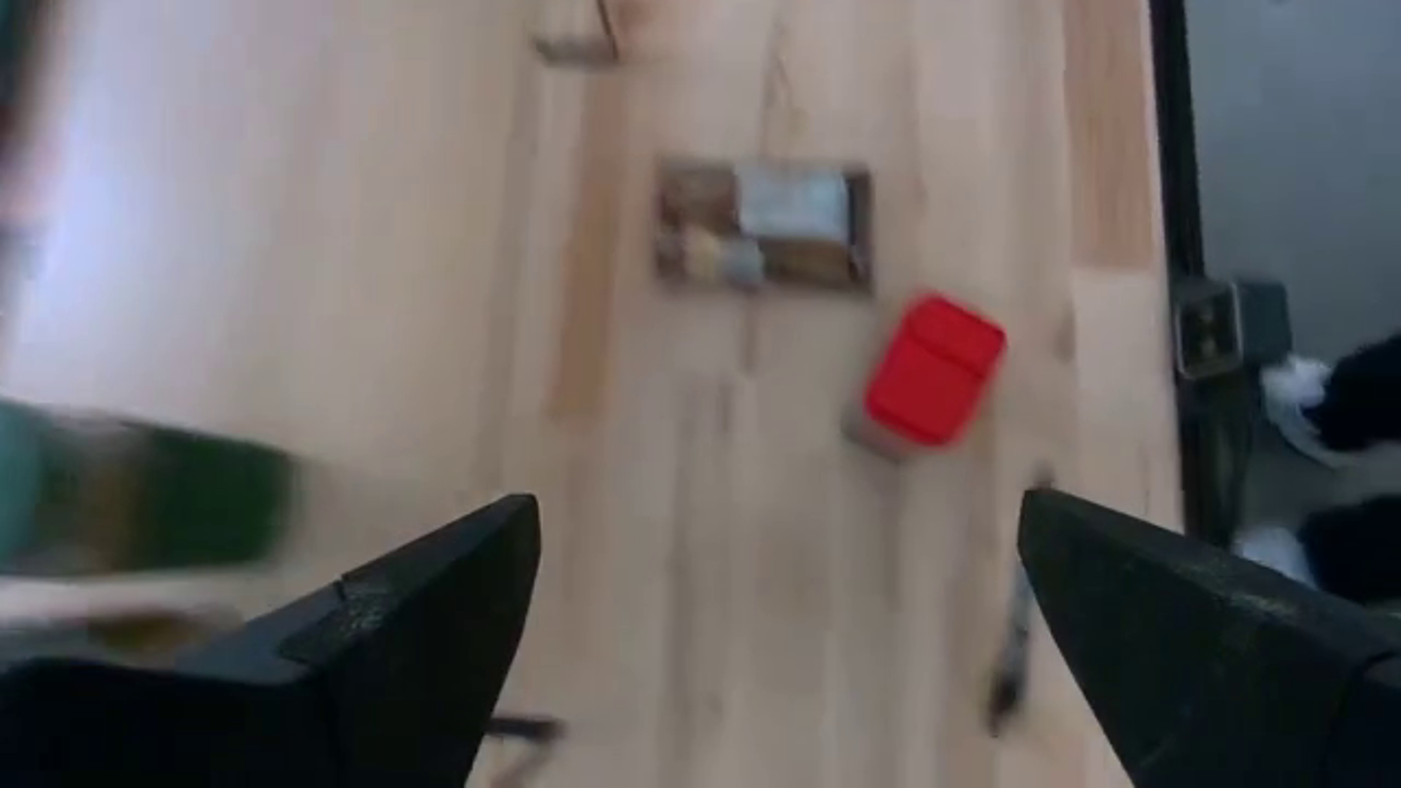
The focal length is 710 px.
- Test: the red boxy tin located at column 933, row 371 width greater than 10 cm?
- nope
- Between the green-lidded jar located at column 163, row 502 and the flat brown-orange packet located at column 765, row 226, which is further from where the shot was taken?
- The flat brown-orange packet sits farther back.
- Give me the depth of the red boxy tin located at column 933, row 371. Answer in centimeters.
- I'd estimate 31.9 cm.
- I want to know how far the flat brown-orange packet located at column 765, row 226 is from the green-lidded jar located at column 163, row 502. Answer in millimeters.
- Approximately 327 mm.
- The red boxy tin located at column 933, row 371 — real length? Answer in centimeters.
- It's about 6.9 cm long.
